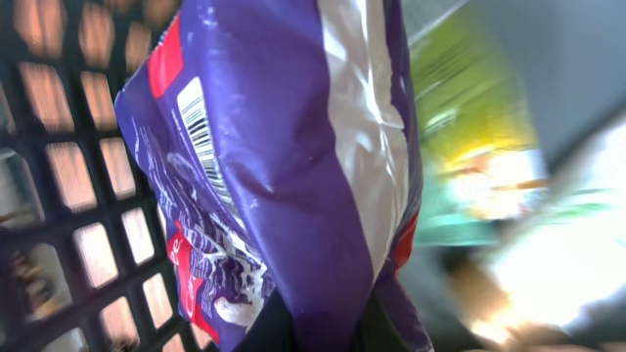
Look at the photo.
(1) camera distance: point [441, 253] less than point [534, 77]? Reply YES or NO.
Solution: NO
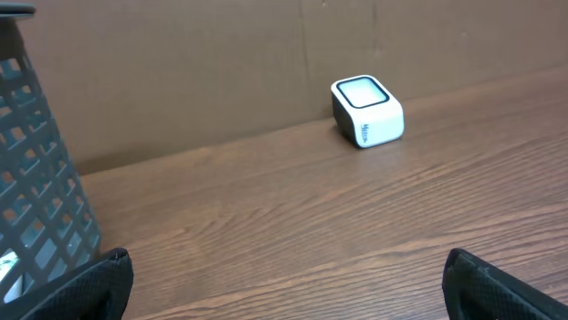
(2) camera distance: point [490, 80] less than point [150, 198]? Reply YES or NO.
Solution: NO
